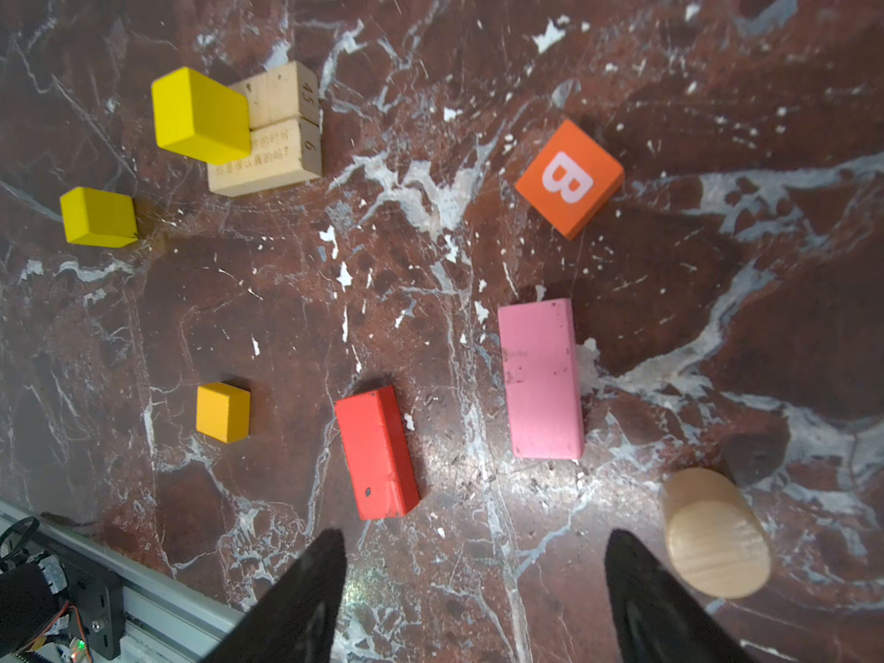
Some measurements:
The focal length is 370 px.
If a sheet slid horizontally across the camera's lens and covered the pink brick at (537, 341) before the cylinder at (718, 546), which side did it come in from, right or left?
left
Would the cylinder at (718, 546) need a longer hook than the placed yellow cube at (221, 399) to pull it in to the camera?
no
If you index the photo as a matrix with rows counted from the top, does the pink brick at (537, 341) sit in a later row than the cylinder at (718, 546)?
no
With depth measured from the camera, does `depth(the placed yellow cube at (221, 399)) > depth(the pink brick at (537, 341))` hold?
yes
Of two statements, 'the placed yellow cube at (221, 399) is left of the centre' and 'the placed yellow cube at (221, 399) is right of the centre', which is false, the first or the second?
the second
If the photo were rotated 180 degrees, which side of the cylinder at (718, 546) would the pink brick at (537, 341) be on, right or left?
right
